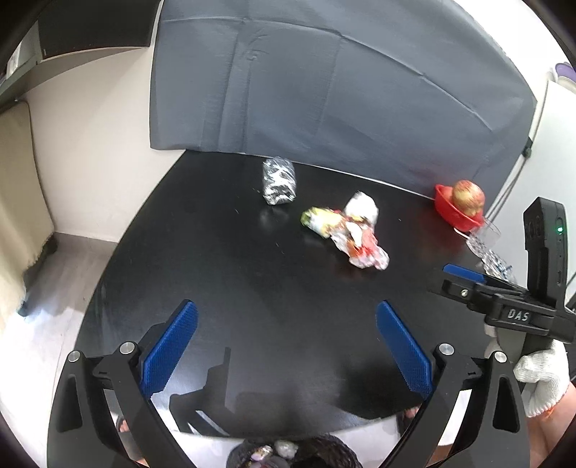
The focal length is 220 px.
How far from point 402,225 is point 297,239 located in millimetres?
240

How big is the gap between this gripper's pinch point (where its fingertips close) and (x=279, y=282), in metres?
0.11

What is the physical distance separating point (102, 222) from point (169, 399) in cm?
69.3

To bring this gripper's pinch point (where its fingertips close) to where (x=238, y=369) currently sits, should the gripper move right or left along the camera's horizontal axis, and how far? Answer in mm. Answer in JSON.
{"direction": "left", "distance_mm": 41}

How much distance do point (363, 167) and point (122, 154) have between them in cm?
61.1

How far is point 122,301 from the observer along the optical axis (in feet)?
0.55

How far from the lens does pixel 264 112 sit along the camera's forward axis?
1.320ft

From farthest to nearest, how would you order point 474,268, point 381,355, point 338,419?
point 474,268 → point 381,355 → point 338,419

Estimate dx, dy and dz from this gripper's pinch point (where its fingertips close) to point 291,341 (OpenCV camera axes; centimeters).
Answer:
(0.2, 5.8, 5.9)

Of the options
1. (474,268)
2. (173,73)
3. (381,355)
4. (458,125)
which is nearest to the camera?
(381,355)

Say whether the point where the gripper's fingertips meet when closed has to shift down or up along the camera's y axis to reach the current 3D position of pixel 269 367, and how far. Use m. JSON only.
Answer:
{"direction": "down", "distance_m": 0.072}

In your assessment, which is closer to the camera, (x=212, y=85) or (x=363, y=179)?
(x=212, y=85)

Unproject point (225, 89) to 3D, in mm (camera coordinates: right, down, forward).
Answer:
(-127, -302, 359)

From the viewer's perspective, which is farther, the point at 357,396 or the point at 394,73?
the point at 394,73

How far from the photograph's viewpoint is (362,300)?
243 mm

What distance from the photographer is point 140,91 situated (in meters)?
0.32

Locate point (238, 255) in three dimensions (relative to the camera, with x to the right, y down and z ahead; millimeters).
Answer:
(-58, 17, 253)

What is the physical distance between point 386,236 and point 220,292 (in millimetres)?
283

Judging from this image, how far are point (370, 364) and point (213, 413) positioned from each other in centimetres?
14.9

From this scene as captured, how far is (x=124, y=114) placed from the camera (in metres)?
0.35

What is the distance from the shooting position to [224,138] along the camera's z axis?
43.3 centimetres

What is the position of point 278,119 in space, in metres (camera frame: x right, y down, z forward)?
(-0.022, -0.251, 0.416)

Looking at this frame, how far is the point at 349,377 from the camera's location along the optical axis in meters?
0.17

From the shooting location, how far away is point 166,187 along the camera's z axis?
31.9 cm

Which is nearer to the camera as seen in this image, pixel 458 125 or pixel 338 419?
pixel 338 419

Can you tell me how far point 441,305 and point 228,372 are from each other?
0.29 meters

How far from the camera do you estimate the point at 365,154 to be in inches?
18.95
